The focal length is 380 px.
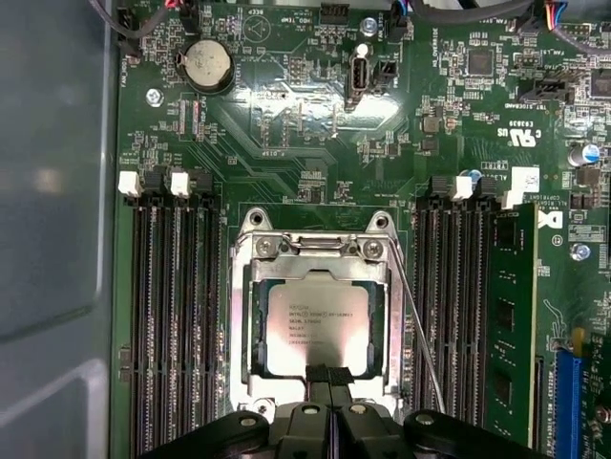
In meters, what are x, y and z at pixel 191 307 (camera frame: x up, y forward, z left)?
(-0.032, 0.165, 0.050)

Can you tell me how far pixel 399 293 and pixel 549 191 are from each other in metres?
0.084

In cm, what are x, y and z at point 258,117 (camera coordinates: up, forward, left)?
(5.2, 16.8, 2.1)

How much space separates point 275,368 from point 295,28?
5.91 inches

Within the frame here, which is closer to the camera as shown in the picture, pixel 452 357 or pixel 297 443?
pixel 297 443

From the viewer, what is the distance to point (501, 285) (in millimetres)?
157

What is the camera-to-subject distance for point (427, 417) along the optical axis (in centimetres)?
10.7

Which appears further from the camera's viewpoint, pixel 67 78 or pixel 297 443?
pixel 67 78

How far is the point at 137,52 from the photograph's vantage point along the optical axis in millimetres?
164

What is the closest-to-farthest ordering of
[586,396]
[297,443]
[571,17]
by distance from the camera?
[297,443], [586,396], [571,17]

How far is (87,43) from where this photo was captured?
0.479 feet

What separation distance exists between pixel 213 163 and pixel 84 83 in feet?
0.187

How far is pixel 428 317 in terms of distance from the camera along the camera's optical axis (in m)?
0.169

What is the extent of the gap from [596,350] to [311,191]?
13.6cm

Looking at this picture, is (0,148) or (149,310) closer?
(0,148)

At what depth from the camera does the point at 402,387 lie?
0.169 meters

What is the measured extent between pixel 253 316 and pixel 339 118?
3.78 inches

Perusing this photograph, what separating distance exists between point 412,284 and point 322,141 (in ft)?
0.249

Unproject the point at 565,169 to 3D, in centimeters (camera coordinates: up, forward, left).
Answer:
(3.0, 17.3, -12.0)

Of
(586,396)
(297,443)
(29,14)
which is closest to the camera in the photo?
(297,443)

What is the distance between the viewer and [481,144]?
0.563ft

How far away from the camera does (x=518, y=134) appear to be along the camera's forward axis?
17.2 cm

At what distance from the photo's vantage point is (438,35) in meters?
0.171
